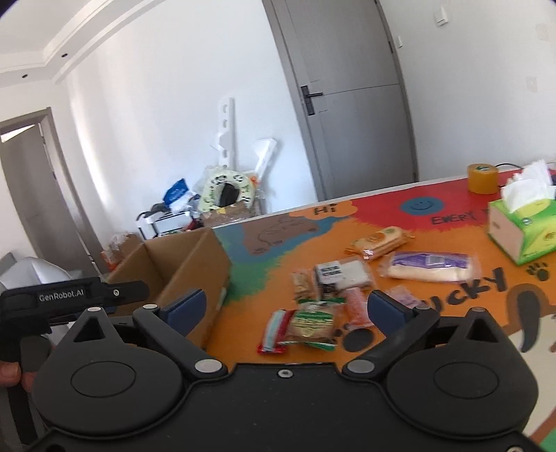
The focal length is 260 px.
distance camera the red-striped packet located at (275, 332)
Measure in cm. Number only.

27.8

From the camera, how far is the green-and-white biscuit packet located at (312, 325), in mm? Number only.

269

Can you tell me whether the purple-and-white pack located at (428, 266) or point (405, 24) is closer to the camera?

purple-and-white pack located at (428, 266)

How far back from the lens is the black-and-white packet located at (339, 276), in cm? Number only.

31.8

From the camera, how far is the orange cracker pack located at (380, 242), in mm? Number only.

369

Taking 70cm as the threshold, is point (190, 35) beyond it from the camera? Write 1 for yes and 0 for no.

1

